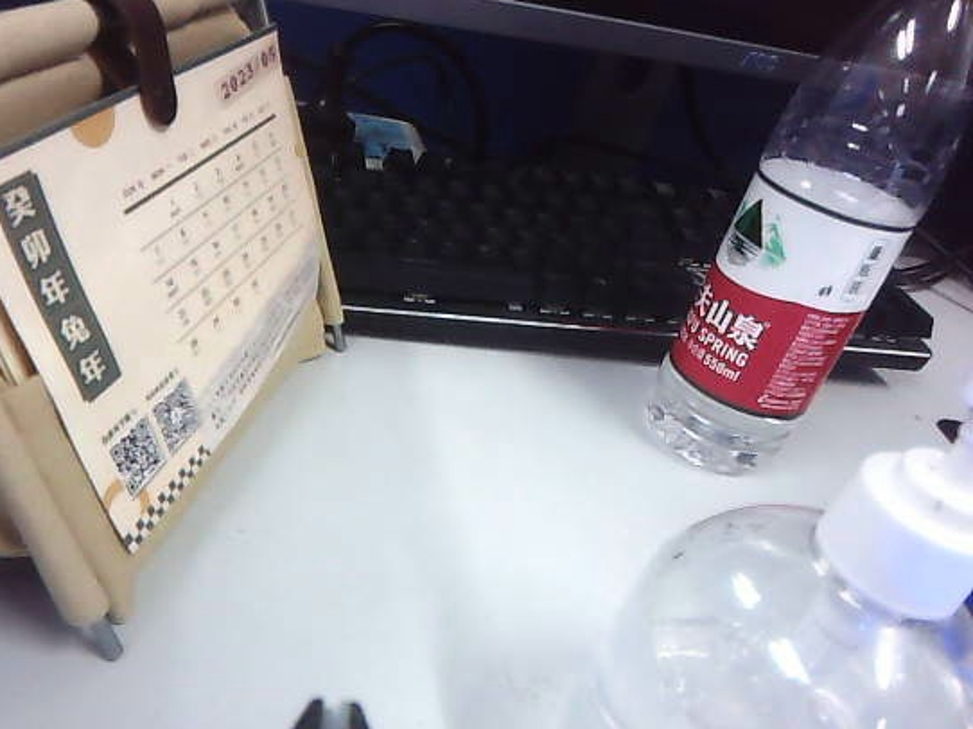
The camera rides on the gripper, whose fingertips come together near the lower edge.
**Question:** The sanitizer bottle @ (758, 692) is how far from the camera? (in centimeters)
**Answer:** 17.3 cm.

**Question:** Tell me whether the sanitizer bottle @ (758, 692) is left or right of the end effector.
**Answer:** Right.

